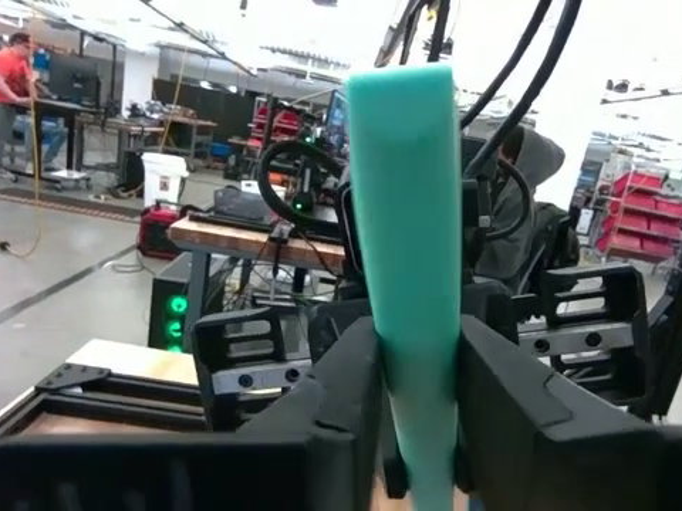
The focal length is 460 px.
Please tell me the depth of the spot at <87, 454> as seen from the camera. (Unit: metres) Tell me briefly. I'd say 0.04 meters.
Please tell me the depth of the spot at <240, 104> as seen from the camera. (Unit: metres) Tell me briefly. I'd say 4.85 meters.
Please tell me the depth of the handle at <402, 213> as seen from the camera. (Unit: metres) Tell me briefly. I'd say 0.08 meters.
